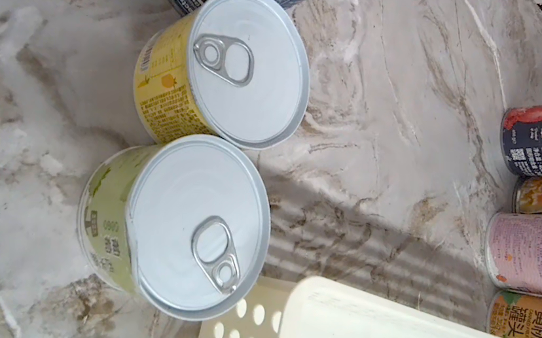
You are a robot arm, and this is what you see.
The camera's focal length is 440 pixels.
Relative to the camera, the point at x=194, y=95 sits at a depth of 19.2 cm.
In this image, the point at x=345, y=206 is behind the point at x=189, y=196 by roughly 16.0 cm.
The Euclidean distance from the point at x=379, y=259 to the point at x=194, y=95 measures 23.6 cm.
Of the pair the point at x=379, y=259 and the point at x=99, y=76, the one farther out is the point at x=379, y=259.
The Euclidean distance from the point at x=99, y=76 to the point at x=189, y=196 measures 8.6 cm.
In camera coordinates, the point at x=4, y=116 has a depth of 19.1 cm.
